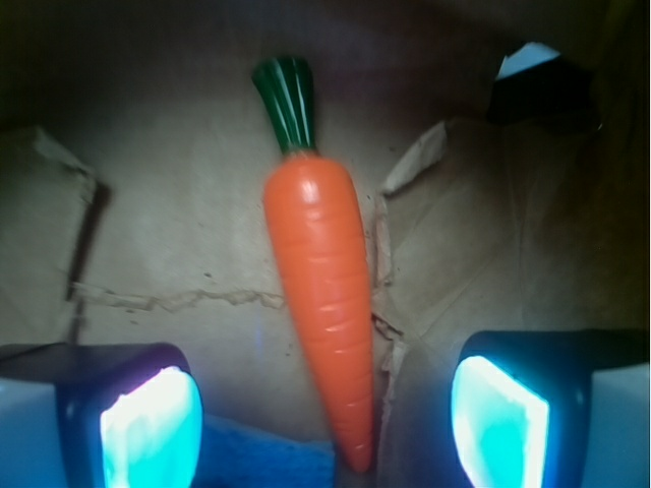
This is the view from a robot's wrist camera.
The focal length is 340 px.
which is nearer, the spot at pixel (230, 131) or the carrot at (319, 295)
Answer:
The carrot at (319, 295)
